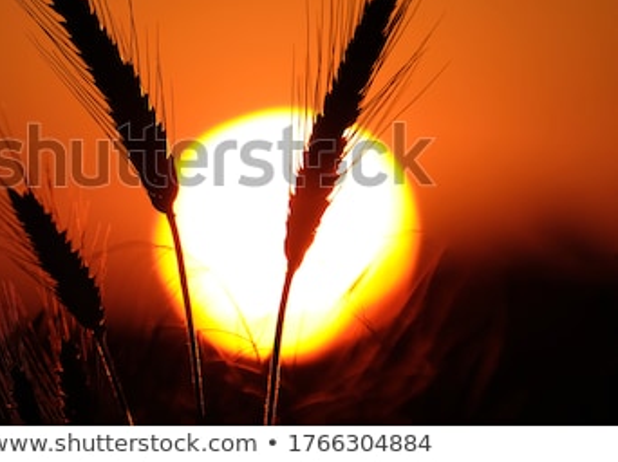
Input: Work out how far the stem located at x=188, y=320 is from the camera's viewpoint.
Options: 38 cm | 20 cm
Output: 38 cm
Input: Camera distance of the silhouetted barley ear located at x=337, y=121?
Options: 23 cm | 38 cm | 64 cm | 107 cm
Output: 38 cm
